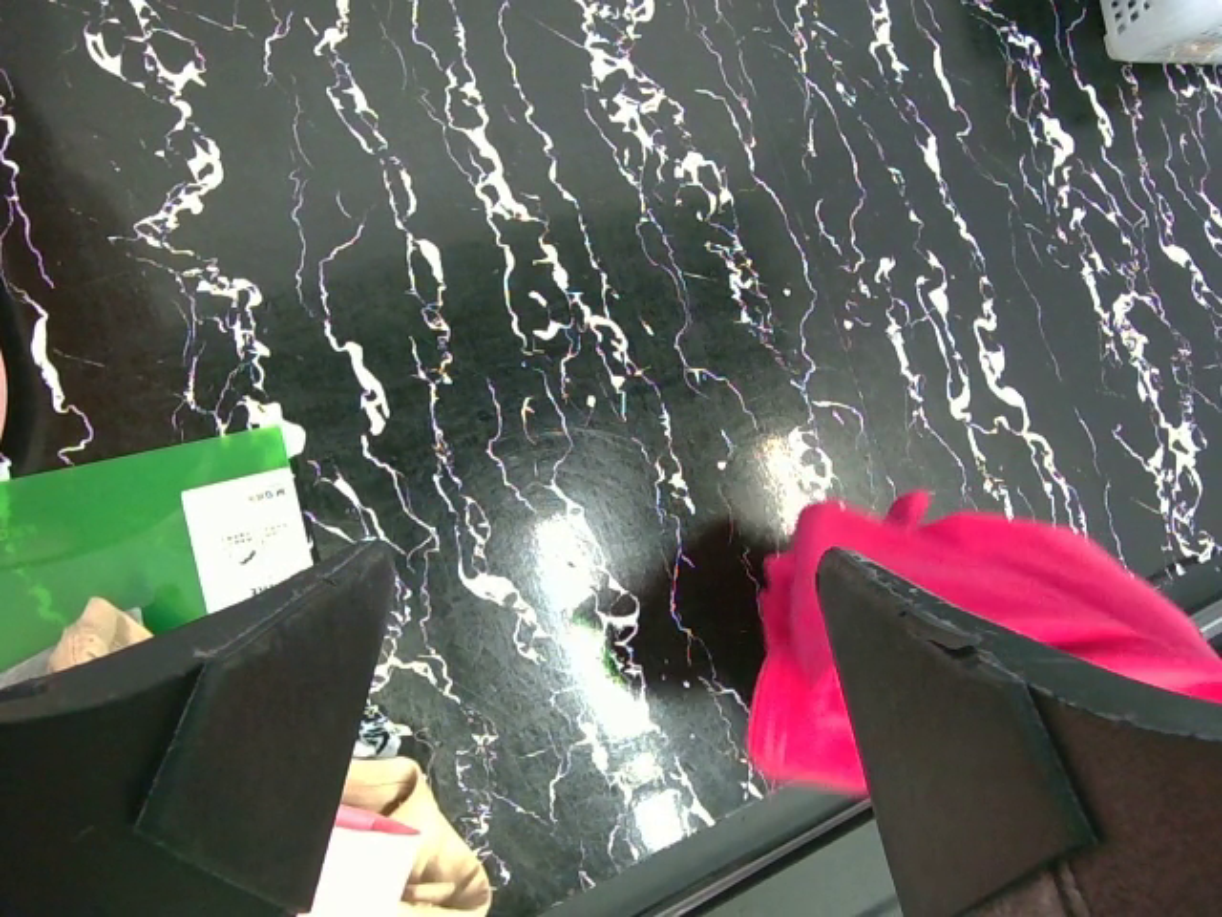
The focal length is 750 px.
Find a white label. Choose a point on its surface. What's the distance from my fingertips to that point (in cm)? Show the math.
Where the fingertips would meet: pixel (604, 562), depth ≈ 14.9 cm
White label: pixel (243, 524), depth ≈ 36.8 cm
Ahead = object depth - fingertip depth = 36.8 - 14.9 = 21.9 cm
Right of the fingertips ≈ -18.2 cm
Down from the fingertips ≈ 1.0 cm
Total distance = sqrt(ahead^2 + right^2 + down^2) = sqrt(21.9^2 + (-18.2)^2 + 1.0^2) = 28.5 cm
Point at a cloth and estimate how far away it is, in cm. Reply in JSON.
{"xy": [447, 887], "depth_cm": 36.2}
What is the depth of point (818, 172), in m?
0.506
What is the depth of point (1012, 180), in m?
0.556
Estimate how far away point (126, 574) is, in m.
0.356
